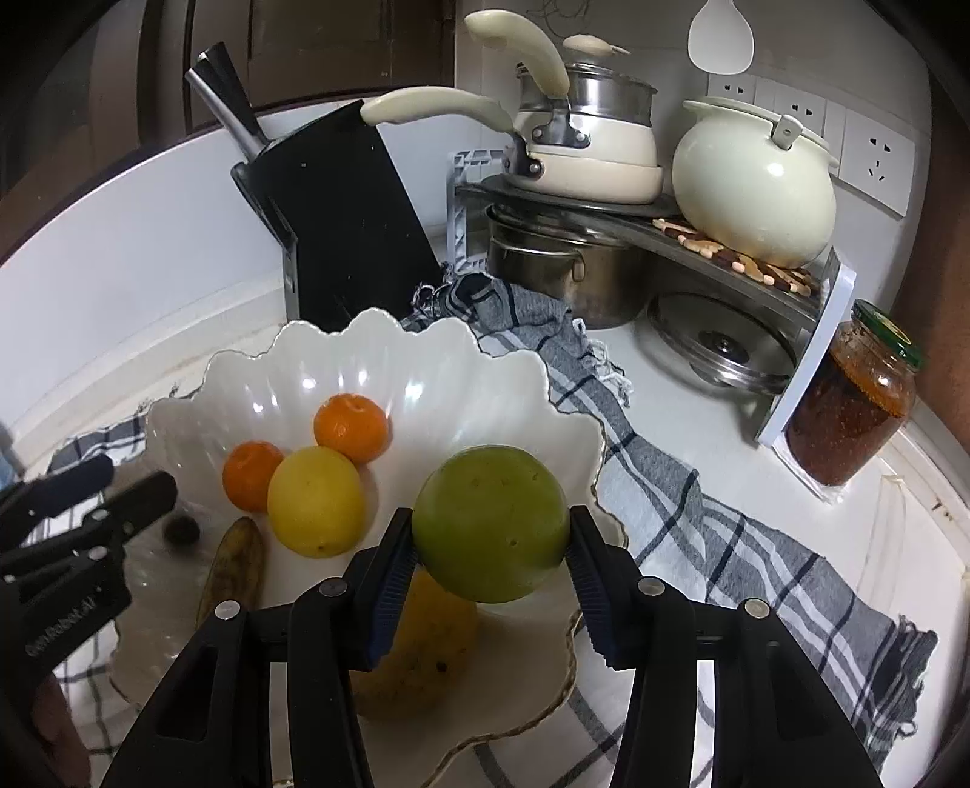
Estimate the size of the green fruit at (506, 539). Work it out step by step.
Real size ~ 4.4 cm
Edge pixels: (437, 470), (545, 578)
Size in the image = sqrt((545 - 437)**2 + (578 - 470)**2) = 153 px
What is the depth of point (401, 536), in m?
0.098
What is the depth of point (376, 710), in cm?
10.5
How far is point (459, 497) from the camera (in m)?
0.098
